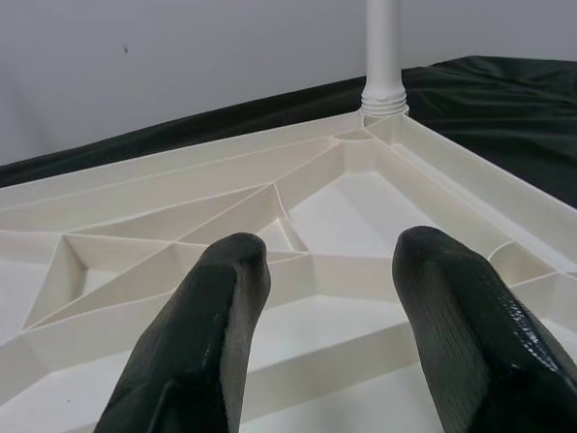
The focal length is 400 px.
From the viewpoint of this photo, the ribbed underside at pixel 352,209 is 32 cm away.
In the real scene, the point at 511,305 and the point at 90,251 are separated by 27 cm, point to point.
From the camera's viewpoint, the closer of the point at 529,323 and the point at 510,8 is the point at 529,323.
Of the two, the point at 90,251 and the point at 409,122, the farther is the point at 409,122.
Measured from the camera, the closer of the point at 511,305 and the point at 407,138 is the point at 511,305.
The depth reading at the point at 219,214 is 27 cm.
